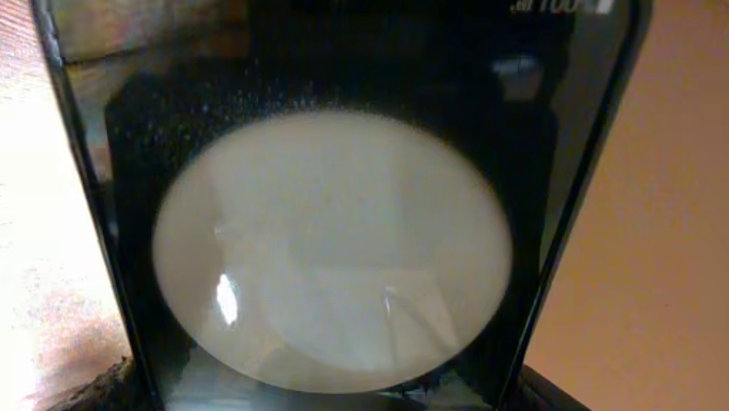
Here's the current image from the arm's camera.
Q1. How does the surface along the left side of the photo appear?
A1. Bright and shiny

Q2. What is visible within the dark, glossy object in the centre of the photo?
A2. A pale oval shape

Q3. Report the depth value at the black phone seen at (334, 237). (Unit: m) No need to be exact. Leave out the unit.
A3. 0.07

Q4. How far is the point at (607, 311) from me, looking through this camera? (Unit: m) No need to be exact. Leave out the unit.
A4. 0.72

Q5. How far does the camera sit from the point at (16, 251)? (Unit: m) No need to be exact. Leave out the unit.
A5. 0.21

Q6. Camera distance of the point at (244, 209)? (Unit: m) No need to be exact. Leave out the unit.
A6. 0.07

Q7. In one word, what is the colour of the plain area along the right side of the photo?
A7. Orange

